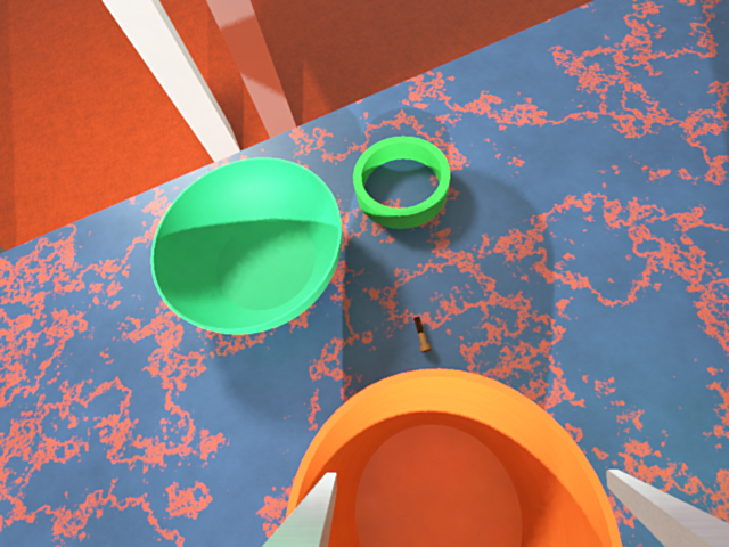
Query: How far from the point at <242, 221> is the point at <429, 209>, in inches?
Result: 7 inches
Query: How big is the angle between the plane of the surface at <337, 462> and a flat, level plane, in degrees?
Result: 74 deg
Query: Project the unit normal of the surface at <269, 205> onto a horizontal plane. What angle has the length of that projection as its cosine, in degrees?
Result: 50 deg
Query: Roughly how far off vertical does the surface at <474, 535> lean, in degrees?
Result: 90 deg
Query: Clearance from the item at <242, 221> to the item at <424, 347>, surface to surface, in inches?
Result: 3 inches
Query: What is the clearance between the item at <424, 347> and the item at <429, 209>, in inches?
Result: 4 inches
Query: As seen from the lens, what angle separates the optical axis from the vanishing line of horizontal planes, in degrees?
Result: 66 deg
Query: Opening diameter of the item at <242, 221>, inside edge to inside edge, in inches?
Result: 6 inches
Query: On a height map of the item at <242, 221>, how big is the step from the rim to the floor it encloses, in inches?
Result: 2 inches
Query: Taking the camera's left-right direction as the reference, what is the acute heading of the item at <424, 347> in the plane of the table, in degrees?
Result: 77 deg
